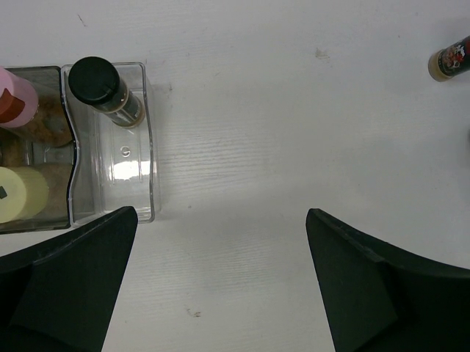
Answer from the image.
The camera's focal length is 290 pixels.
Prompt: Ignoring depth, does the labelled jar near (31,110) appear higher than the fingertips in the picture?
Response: Yes.

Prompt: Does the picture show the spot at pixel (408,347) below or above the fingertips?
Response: Below.

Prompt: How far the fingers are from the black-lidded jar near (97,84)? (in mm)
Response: Around 165 mm.

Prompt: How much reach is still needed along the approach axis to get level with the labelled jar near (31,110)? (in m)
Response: Around 0.126 m.

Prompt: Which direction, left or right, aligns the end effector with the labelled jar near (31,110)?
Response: Left.

